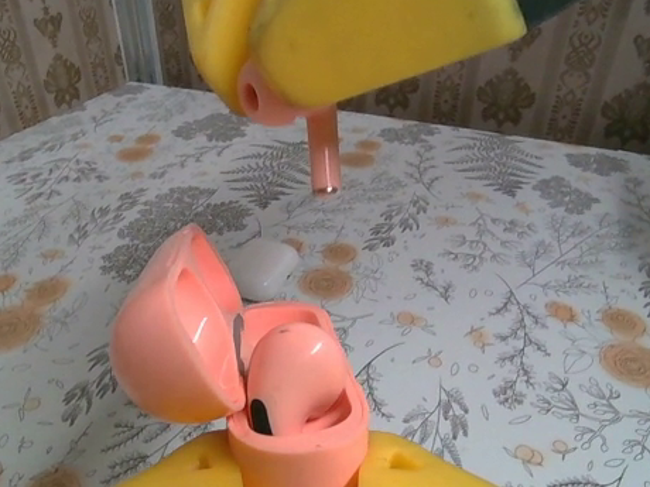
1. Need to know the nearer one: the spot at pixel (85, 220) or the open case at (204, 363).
The open case at (204, 363)
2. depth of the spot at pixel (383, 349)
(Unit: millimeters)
About 347mm
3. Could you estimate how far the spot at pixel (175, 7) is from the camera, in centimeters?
About 80.2cm
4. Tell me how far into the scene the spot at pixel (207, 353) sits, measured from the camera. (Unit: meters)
About 0.079m
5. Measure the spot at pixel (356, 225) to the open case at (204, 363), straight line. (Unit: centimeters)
About 40.9cm
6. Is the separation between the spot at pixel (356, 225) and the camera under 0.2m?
No
